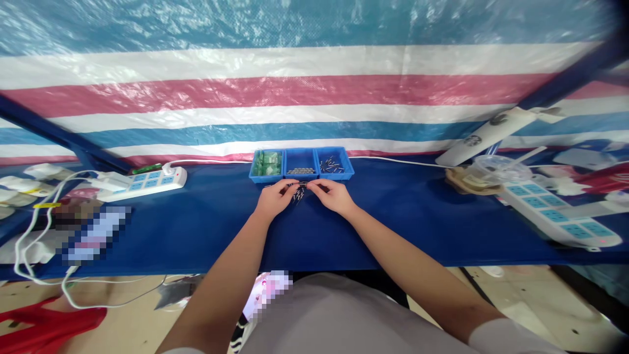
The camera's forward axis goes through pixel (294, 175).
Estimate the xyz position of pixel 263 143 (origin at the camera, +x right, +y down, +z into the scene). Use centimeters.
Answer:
(-9.9, -13.8, 50.0)

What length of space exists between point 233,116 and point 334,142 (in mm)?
313

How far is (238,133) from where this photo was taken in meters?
0.446

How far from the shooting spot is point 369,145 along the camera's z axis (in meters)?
0.506

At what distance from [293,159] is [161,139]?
0.389 metres

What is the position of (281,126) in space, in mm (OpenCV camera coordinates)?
(-36, -183, 436)

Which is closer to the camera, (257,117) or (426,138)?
(257,117)

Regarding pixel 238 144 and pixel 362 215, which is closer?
pixel 362 215

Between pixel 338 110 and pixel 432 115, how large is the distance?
232mm

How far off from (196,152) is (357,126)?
1.692 ft

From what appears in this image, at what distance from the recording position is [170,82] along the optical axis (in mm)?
317

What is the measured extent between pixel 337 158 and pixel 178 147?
519 mm

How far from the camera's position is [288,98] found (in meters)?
0.364

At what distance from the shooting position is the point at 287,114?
404mm

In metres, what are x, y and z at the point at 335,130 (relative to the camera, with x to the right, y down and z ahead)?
(0.124, -0.174, 0.456)

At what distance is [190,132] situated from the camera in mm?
425

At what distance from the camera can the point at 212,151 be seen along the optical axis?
0.499m

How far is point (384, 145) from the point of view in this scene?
0.499 m

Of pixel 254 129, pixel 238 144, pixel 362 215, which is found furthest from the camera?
pixel 238 144

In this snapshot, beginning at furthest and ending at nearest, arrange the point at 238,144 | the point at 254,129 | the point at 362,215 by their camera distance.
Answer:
the point at 238,144
the point at 254,129
the point at 362,215

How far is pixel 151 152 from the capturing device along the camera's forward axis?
1.700 ft

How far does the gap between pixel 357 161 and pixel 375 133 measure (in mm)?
182

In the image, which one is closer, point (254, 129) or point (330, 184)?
point (330, 184)
